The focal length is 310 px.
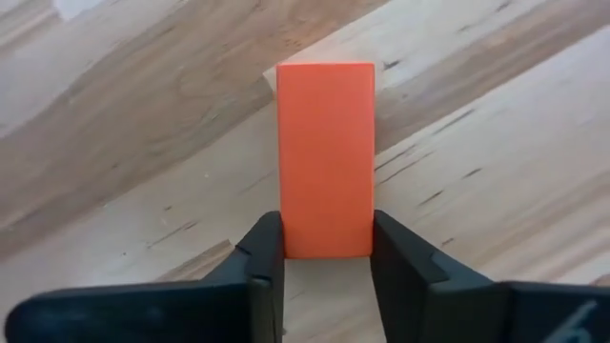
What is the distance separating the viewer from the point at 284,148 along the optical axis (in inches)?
3.68

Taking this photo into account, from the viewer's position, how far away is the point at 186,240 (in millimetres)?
109

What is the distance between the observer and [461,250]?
0.115 meters

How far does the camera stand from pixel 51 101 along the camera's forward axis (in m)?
0.100

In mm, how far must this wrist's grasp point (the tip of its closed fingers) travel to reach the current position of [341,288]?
24

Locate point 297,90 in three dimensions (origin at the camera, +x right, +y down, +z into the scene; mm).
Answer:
(-3, -25, 91)

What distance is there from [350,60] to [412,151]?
1.49 inches

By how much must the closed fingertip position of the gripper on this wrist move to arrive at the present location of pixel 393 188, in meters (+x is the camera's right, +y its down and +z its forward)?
(0.021, -0.014, 0.001)

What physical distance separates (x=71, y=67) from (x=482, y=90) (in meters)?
0.138

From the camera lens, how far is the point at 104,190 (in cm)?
10.5

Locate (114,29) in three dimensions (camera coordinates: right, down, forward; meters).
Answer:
(-0.062, -0.047, 0.098)

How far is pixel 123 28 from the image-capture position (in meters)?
0.098

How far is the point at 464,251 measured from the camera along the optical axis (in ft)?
0.378

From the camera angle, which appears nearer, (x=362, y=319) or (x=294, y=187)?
(x=294, y=187)

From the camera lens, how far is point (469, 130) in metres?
0.109

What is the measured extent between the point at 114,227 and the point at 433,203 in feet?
0.372

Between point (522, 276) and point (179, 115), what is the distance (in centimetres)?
14.0

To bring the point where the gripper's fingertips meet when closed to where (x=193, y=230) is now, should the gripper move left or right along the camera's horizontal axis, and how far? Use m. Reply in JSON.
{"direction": "left", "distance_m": 0.050}

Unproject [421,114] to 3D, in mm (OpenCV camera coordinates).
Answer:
(40, -21, 107)

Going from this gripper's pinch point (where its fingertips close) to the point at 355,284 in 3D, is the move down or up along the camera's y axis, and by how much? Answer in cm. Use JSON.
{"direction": "down", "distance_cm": 2.2}

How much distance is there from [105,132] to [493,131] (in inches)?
5.28

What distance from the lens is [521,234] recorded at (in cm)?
11.6

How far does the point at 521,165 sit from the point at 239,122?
0.102m
